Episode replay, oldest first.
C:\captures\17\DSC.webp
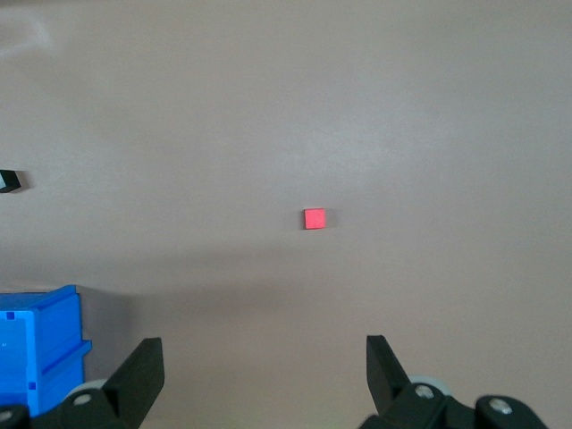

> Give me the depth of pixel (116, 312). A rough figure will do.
~70cm
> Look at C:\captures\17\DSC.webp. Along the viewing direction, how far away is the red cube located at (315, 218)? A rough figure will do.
~64cm
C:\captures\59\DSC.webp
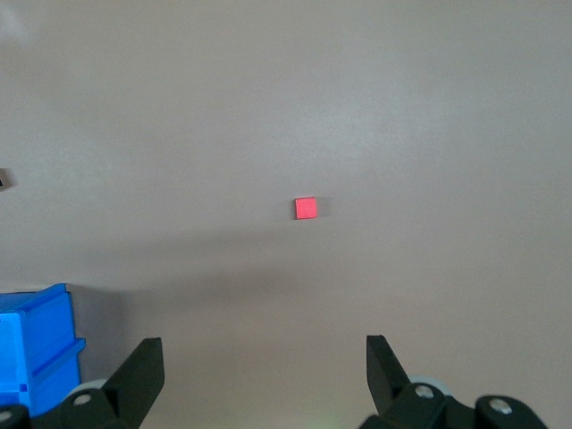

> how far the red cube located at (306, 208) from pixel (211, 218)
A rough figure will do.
~18cm
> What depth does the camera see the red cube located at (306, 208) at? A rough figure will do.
~62cm
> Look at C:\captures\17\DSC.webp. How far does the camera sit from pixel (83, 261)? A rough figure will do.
~69cm
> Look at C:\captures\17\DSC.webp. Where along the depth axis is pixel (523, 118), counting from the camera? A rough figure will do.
~64cm
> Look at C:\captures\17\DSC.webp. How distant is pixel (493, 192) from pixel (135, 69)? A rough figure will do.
~73cm
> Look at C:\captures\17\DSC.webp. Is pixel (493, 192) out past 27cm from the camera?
yes
